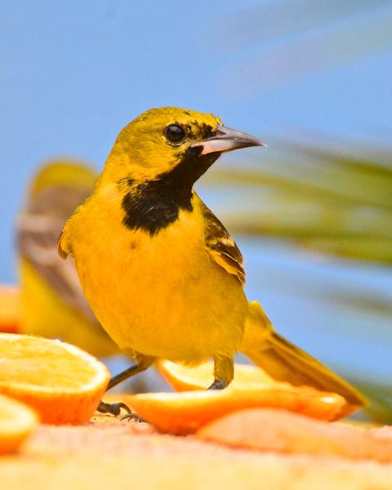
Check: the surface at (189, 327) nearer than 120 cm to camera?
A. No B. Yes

B.

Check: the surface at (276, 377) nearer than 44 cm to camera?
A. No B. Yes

A.

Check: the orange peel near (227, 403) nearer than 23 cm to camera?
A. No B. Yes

A.

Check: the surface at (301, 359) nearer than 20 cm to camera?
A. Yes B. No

B.

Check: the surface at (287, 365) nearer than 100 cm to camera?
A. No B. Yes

B.

